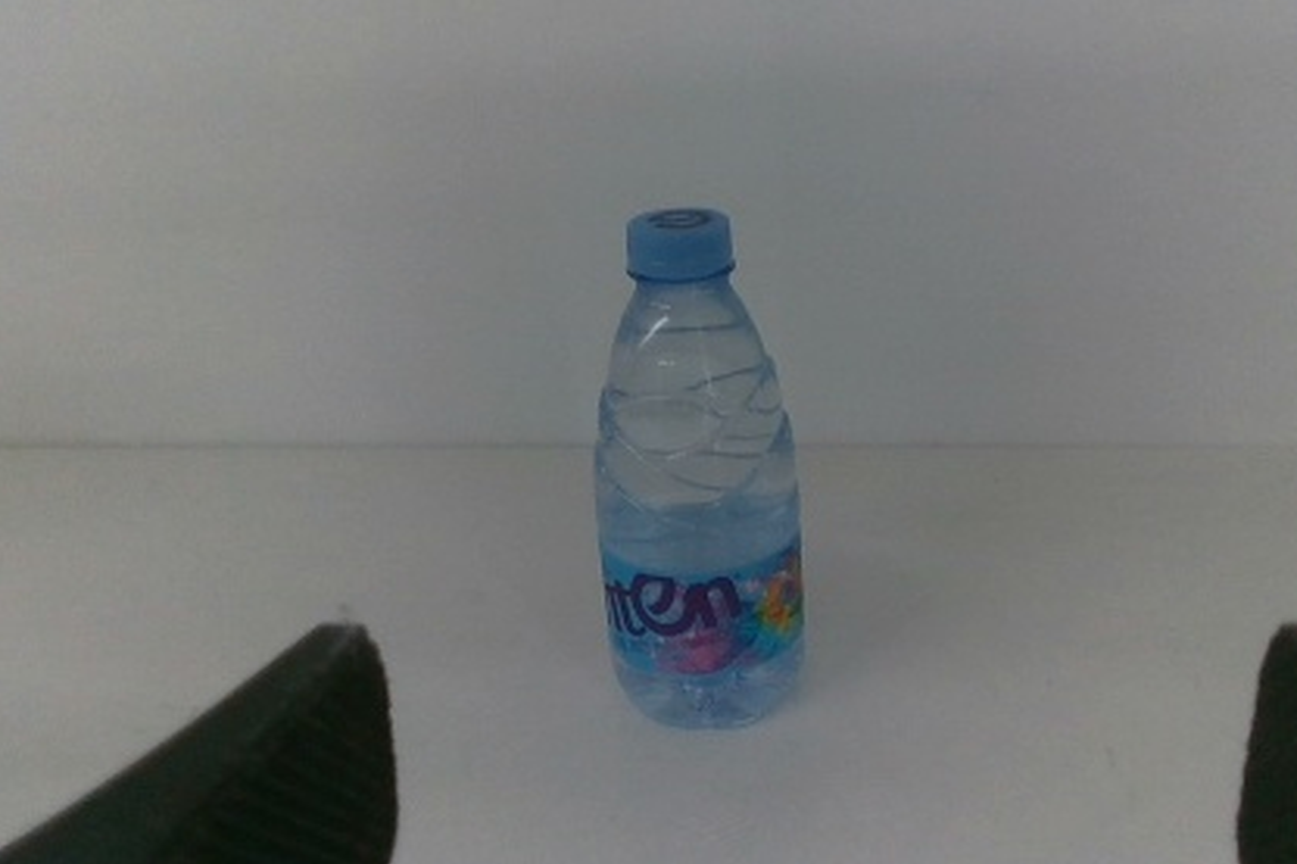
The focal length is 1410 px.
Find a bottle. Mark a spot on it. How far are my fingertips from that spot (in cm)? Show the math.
Where the fingertips would meet: at (812, 743), depth ≈ 11.9 cm
Bottle: at (693, 453), depth ≈ 42.5 cm
Ahead = object depth - fingertip depth = 42.5 - 11.9 = 30.6 cm
Right of the fingertips ≈ -1.7 cm
Down from the fingertips ≈ -0.5 cm
Distance = √(ahead² + right² + down²) = √(30.6² + (-1.7)² + (-0.5)²) = 30.7 cm
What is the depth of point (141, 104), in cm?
63.2
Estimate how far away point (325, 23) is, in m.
0.607
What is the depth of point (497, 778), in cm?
43.8
